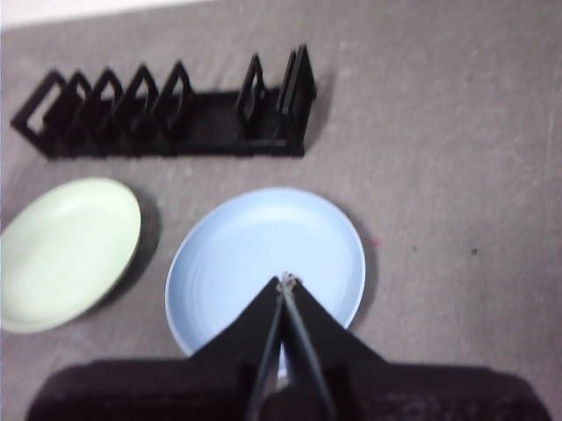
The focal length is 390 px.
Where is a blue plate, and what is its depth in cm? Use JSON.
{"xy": [263, 254], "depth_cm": 42.3}
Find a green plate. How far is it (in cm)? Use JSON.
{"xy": [65, 251], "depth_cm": 48.7}
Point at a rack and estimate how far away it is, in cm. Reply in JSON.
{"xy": [171, 110], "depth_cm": 55.0}
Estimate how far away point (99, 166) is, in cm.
56.6
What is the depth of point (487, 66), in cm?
49.2
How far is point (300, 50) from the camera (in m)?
0.478
